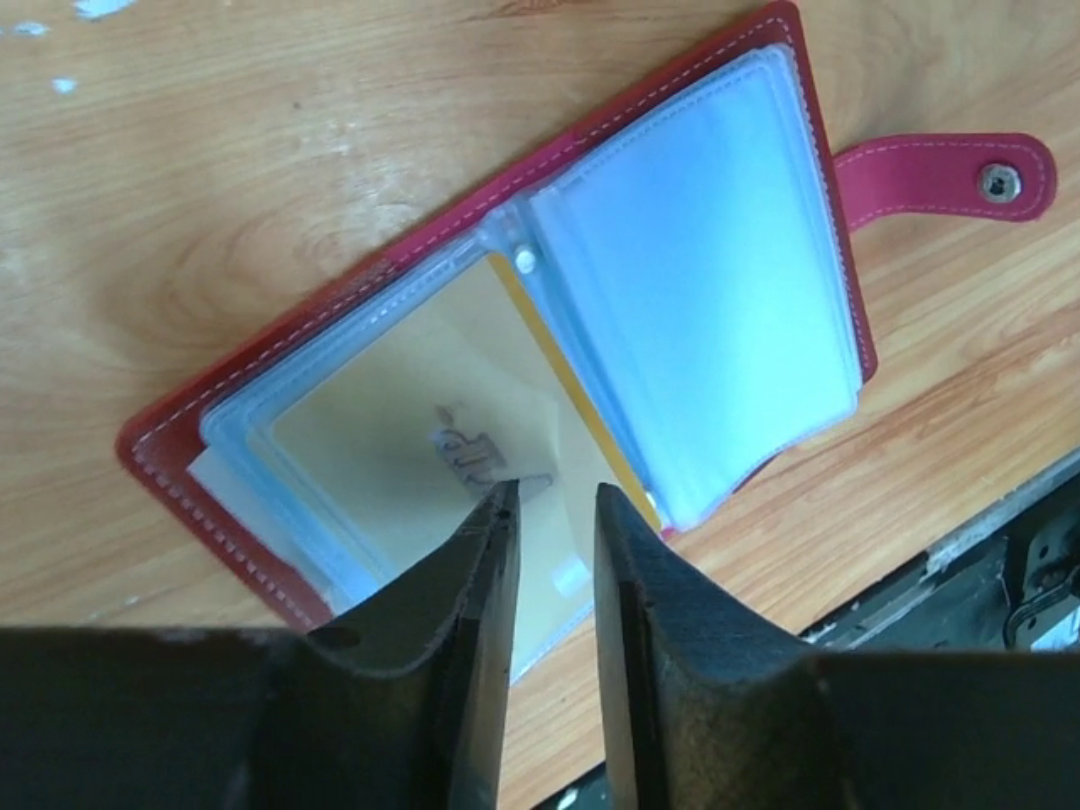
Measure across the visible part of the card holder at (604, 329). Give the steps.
Actual size ≈ 18.1 cm
Edges: (260, 591), (933, 136)
Size in the image = √((933 - 260)² + (591 - 136)²) = 812 px
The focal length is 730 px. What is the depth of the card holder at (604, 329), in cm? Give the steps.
Distance from the camera = focal length × actual size / size in the image = 730 × 18.1 / 812 = 16.3 cm
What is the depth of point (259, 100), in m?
0.117
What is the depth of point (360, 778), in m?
0.046
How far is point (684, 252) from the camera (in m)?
0.155
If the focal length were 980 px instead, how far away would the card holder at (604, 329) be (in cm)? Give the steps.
Distance from the camera = focal length × actual size / size in the image = 980 × 18.1 / 812 = 21.8 cm
